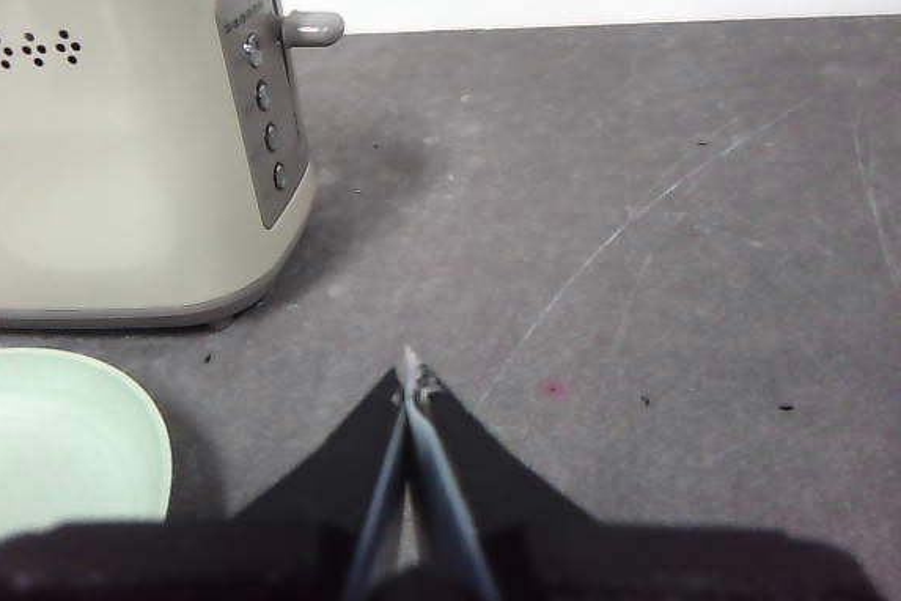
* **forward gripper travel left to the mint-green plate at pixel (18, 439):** 132 mm
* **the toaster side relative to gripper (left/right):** left
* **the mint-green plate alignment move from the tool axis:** left 162 mm / down 109 mm
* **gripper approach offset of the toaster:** 169 mm
